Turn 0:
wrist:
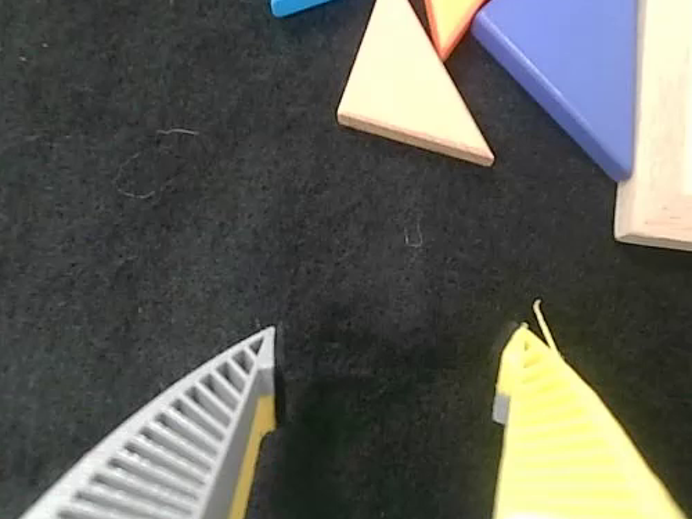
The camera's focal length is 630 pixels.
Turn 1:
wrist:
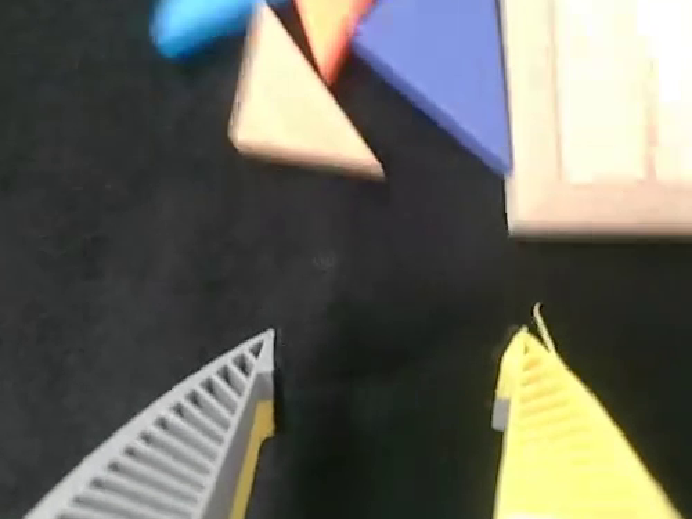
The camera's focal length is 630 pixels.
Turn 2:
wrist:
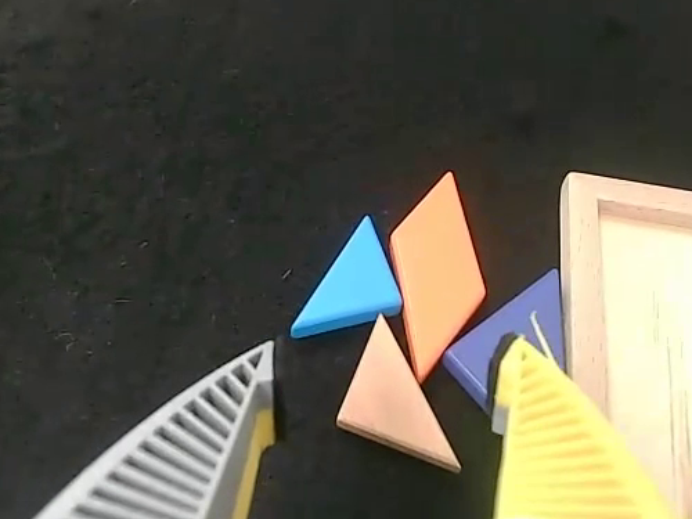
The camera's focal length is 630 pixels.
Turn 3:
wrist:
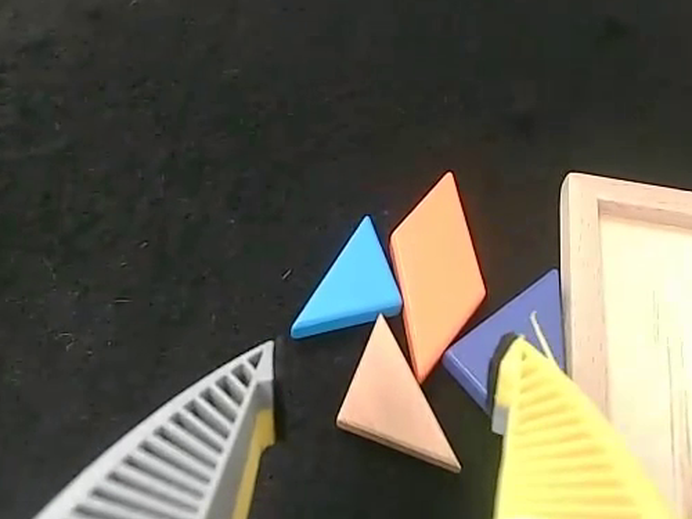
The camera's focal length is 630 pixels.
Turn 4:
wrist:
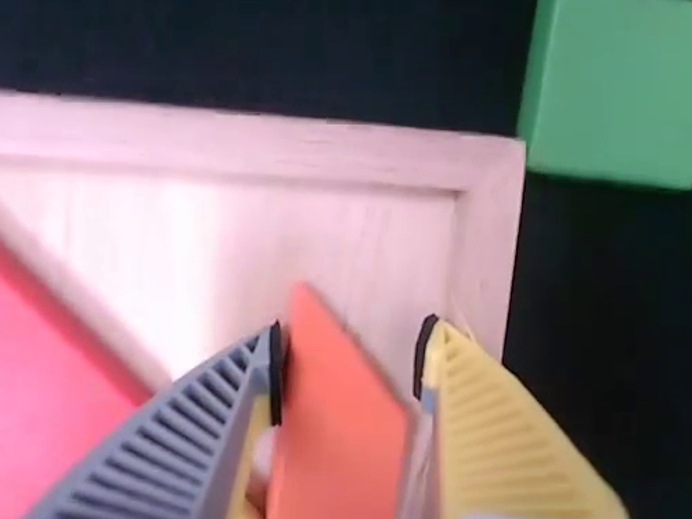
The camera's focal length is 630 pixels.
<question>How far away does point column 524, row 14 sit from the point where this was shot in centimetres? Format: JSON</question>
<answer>{"value_cm": 12.4}</answer>
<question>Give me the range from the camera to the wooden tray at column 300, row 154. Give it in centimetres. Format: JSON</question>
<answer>{"value_cm": 12.2}</answer>
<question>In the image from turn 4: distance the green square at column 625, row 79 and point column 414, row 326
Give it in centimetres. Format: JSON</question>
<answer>{"value_cm": 6.3}</answer>
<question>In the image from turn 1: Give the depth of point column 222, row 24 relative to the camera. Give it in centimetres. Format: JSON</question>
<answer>{"value_cm": 14.6}</answer>
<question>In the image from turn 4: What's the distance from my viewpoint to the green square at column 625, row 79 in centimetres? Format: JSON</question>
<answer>{"value_cm": 12.3}</answer>
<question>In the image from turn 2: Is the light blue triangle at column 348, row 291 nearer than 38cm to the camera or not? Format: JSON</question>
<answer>{"value": true}</answer>
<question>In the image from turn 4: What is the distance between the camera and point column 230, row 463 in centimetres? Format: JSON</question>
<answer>{"value_cm": 9.6}</answer>
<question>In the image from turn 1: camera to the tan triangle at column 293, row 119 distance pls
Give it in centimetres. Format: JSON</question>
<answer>{"value_cm": 14.3}</answer>
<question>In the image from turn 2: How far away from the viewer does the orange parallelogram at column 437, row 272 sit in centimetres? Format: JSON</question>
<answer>{"value_cm": 19.3}</answer>
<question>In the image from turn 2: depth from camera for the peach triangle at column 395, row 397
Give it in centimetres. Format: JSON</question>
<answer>{"value_cm": 17.4}</answer>
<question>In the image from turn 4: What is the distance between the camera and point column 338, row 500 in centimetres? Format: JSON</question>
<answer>{"value_cm": 13.5}</answer>
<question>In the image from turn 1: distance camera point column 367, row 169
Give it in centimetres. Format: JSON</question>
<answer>{"value_cm": 14.6}</answer>
